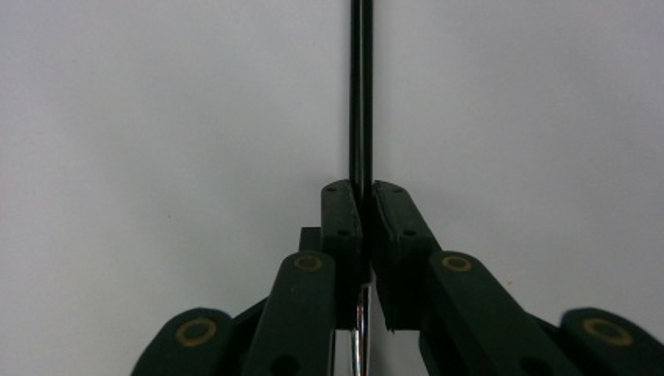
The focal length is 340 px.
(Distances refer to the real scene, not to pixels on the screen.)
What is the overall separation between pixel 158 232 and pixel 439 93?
0.341 feet

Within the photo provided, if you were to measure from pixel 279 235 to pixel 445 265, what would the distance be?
60 millimetres

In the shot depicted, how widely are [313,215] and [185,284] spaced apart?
4.8 centimetres

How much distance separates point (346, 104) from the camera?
0.369 feet

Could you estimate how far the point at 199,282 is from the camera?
11.2cm

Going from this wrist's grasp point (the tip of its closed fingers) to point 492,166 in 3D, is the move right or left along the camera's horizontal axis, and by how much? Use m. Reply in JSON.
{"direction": "right", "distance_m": 0.044}

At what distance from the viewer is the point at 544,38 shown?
11.3cm

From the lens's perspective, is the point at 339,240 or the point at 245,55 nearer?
the point at 339,240

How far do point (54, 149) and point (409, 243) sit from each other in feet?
0.394

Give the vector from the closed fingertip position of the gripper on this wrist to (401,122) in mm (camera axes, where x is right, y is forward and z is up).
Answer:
(15, 0, 28)

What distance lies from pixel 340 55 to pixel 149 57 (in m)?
0.064

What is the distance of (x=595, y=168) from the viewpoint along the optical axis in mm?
111

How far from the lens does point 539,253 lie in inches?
4.37

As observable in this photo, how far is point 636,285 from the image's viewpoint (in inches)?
4.35

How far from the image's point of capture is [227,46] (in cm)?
11.4

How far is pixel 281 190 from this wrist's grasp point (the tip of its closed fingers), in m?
0.026

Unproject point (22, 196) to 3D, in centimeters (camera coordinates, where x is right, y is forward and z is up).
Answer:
(-10.3, 11.3, -0.3)

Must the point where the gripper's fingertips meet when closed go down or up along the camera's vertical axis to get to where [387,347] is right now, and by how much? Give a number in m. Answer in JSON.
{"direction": "down", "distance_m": 0.039}

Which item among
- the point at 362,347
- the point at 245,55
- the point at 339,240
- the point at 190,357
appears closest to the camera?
the point at 190,357

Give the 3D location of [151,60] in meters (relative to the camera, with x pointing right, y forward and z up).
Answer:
(-0.061, 0.114, 0.043)

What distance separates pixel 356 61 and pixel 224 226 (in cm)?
6.7

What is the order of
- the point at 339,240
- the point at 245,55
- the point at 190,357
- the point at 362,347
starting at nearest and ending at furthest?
the point at 190,357 → the point at 339,240 → the point at 362,347 → the point at 245,55

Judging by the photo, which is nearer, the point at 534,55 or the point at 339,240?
the point at 339,240

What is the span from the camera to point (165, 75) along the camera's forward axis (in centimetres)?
11.4

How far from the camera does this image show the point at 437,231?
0.366 ft

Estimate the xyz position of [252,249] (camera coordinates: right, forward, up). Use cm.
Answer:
(-2.6, 11.2, -2.0)
